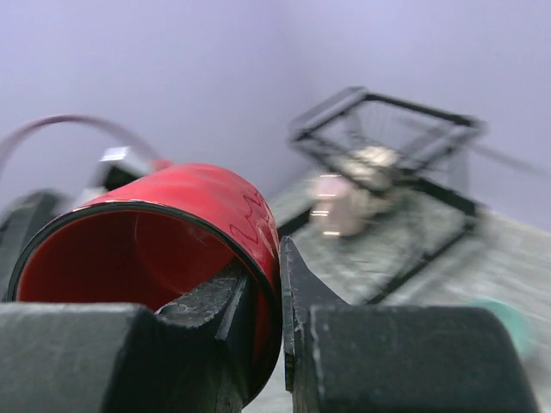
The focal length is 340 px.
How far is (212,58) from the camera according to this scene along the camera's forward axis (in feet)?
2.618

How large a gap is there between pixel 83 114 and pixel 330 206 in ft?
1.798

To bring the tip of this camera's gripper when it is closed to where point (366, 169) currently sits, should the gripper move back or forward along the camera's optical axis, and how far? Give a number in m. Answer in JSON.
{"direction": "forward", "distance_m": 0.468}

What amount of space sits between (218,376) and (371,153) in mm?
699

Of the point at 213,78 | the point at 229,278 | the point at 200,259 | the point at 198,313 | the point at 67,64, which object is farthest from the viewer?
the point at 213,78

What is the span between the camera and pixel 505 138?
56.5cm

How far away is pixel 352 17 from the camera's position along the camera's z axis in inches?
26.29

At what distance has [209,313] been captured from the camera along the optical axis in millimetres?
70

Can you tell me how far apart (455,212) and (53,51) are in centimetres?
85.4

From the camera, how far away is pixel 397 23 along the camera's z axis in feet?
1.950

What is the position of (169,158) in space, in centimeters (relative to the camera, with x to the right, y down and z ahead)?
(-27.6, -11.3, 82.5)

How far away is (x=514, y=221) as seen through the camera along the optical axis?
0.639 metres

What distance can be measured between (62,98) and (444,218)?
816mm

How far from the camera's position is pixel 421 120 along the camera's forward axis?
68.8 centimetres

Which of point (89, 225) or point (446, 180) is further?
point (446, 180)

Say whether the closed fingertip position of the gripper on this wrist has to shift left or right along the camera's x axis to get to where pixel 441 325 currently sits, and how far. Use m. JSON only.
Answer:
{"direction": "right", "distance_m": 0.021}

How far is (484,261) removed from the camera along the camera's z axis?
1.975ft

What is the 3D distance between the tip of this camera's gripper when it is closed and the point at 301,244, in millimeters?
652

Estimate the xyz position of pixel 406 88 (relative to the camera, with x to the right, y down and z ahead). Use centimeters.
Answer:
(24.7, -23.2, 66.5)

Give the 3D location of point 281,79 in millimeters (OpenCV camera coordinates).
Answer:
(-1, -340, 914)

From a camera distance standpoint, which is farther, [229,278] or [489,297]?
[489,297]

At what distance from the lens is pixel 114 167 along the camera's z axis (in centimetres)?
29.1

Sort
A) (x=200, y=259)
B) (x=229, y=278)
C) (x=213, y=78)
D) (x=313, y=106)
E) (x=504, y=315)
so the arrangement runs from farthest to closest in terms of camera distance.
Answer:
(x=313, y=106) > (x=213, y=78) > (x=504, y=315) > (x=200, y=259) > (x=229, y=278)

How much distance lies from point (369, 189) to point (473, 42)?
0.282m

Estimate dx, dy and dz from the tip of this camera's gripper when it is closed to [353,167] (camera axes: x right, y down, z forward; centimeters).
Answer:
(13.8, -8.9, 48.2)

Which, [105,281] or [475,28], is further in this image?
[475,28]

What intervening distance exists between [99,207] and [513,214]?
739mm
